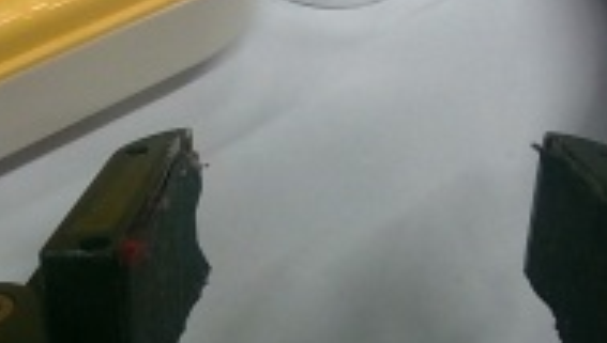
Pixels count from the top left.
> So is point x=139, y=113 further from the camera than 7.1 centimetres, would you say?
Yep.
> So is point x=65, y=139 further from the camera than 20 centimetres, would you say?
Nope.
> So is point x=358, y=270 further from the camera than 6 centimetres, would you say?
Yep.
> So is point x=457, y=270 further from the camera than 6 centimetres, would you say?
Yep.
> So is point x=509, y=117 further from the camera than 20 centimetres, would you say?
Nope.
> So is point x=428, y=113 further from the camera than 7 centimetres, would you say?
Yep.
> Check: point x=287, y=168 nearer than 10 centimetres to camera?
Nope.
